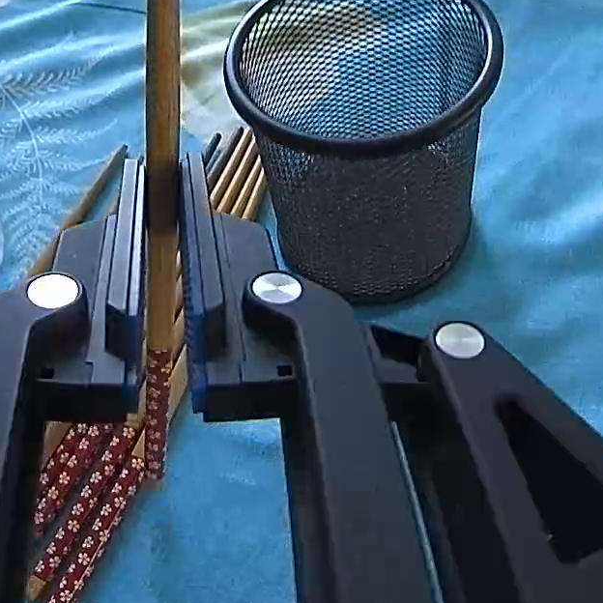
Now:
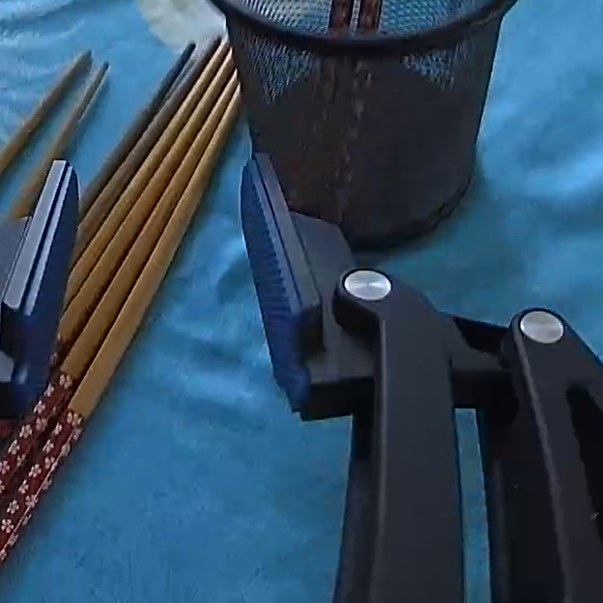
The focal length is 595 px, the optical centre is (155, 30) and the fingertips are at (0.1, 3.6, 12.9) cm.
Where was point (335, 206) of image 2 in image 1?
[350, 272]
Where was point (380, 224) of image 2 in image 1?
[386, 284]
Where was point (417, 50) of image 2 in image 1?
[405, 139]
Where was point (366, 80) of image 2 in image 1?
[367, 169]
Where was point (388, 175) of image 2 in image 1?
[392, 241]
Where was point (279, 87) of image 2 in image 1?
[295, 179]
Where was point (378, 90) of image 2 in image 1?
[378, 175]
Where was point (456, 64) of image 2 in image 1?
[443, 150]
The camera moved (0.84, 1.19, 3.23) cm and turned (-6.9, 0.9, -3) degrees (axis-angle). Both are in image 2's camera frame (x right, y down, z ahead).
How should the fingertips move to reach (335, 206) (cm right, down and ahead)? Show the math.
Match in image 1: (350, 272)
Lens distortion: too large to triangulate
Estimated depth ≈ 17.3 cm
Right of the camera ≈ 5.6 cm
Down from the camera ≈ 5.4 cm
From the fingertips = (right, down, depth) - fingertips = (5.6, 5.4, 17.3) - (0.1, 3.6, 12.9) = (5.5, 1.8, 4.4) cm
Between the fingers? no
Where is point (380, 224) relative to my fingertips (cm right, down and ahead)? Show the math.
Match in image 1: (386, 284)
Lens distortion: too large to triangulate
Estimated depth ≈ 17.2 cm
Right of the camera ≈ 7.1 cm
Down from the camera ≈ 6.2 cm
From the fingertips = (right, down, depth) - fingertips = (7.1, 6.2, 17.2) - (0.1, 3.6, 12.9) = (7.0, 2.6, 4.3) cm
Between the fingers? no
